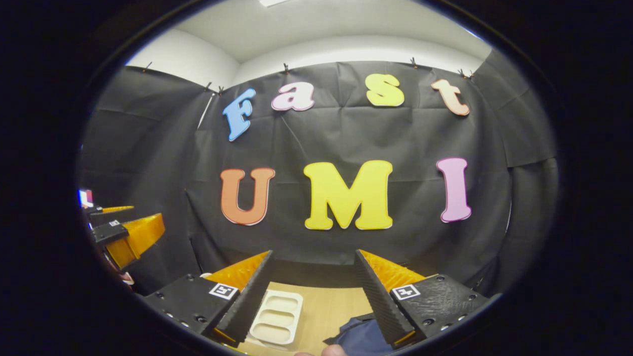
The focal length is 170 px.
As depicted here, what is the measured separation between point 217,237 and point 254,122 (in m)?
0.69

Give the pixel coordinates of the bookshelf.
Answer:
(276, 316)

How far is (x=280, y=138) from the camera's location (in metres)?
0.70

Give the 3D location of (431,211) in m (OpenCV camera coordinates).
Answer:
(0.442, 0.143, 0.497)

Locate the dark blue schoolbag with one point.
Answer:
(360, 338)

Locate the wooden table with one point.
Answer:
(330, 308)

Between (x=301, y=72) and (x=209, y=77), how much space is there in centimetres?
70.4

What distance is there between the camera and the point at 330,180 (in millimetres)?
627

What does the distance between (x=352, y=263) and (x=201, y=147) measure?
1004 millimetres

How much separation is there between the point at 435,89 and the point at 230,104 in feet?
3.90

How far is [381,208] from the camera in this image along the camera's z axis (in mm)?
568

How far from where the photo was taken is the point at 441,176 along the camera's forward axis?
509 millimetres

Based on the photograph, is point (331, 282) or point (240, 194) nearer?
point (331, 282)

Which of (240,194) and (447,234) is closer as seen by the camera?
(447,234)

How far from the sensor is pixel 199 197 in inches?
26.99

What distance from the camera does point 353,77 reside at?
67.4cm

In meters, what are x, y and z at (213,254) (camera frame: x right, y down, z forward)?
(-0.551, 0.458, 0.639)

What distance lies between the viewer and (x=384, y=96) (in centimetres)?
62.3

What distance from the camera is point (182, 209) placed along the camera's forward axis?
61.8cm
